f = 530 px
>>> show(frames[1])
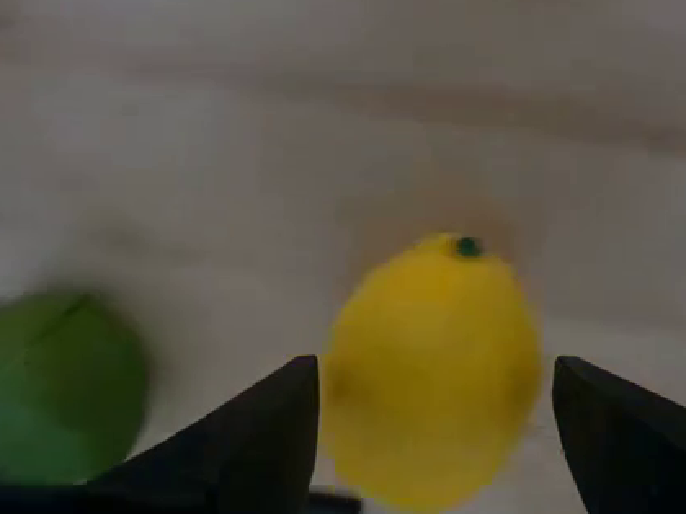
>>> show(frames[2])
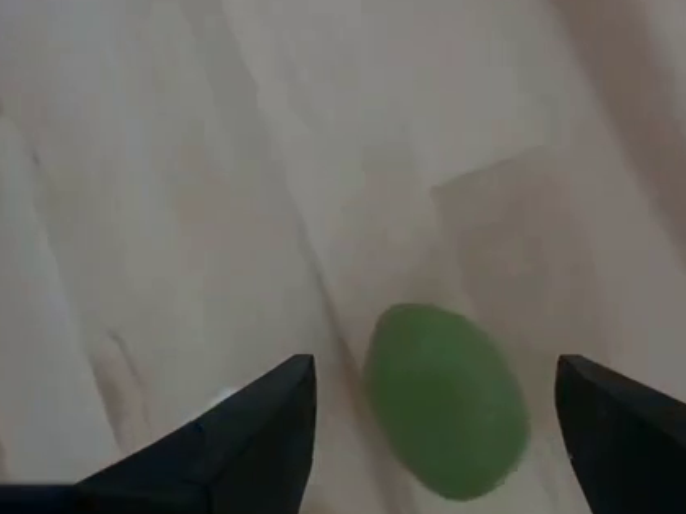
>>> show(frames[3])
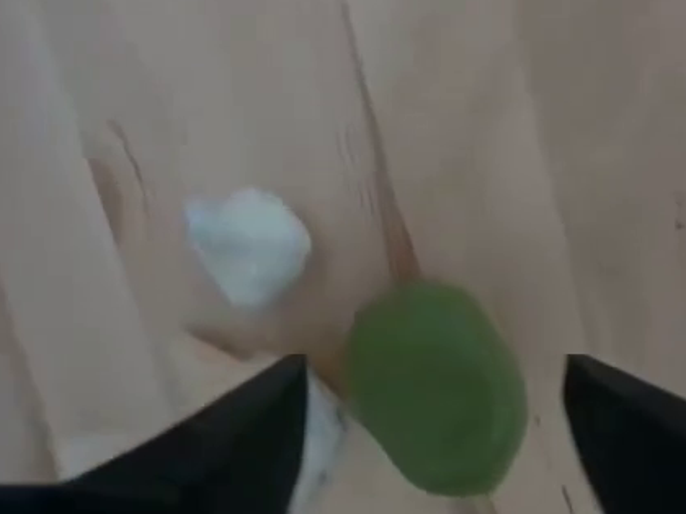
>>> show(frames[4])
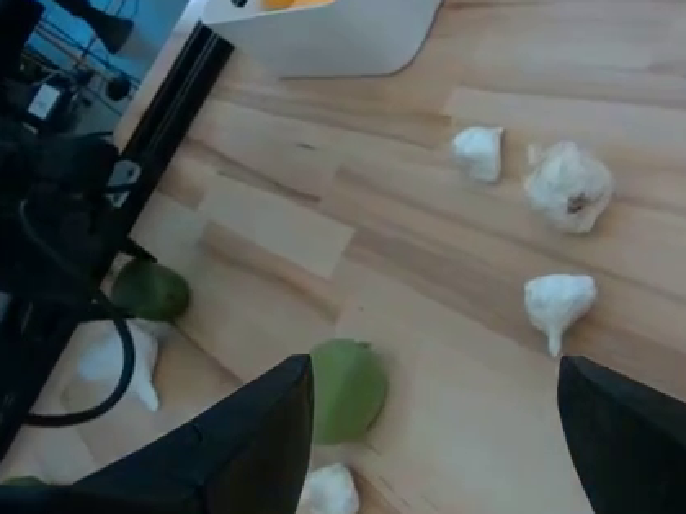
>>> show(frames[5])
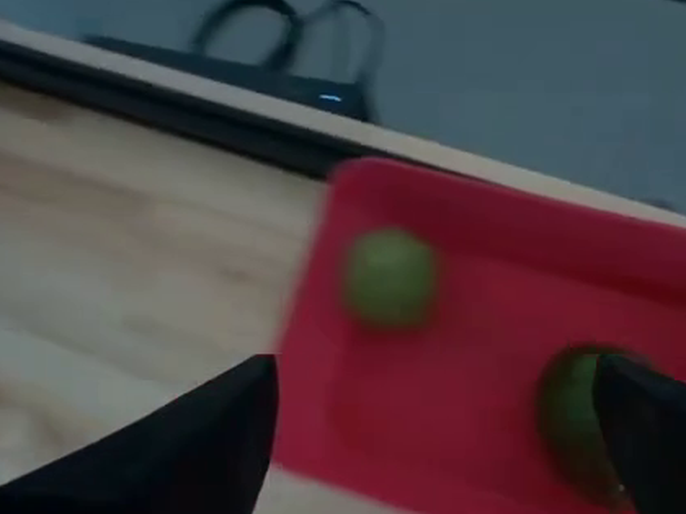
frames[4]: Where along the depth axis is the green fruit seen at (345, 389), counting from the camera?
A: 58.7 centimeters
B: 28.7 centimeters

B

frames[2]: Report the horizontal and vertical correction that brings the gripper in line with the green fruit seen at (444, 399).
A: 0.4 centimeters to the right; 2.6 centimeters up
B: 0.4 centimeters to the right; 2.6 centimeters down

B

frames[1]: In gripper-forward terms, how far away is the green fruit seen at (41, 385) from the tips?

1.1 centimeters.

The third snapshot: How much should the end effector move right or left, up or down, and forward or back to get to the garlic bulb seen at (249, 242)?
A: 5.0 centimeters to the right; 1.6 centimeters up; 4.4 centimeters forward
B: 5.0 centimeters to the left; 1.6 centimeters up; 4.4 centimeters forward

B

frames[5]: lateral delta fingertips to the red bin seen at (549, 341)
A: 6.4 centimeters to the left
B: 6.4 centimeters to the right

B

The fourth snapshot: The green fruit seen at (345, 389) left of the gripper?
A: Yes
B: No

A

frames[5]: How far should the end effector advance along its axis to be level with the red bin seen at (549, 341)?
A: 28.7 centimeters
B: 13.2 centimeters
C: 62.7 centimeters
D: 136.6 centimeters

B

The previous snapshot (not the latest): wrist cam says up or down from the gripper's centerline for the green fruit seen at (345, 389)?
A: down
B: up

A

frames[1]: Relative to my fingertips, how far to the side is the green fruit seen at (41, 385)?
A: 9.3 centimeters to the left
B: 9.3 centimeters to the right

A

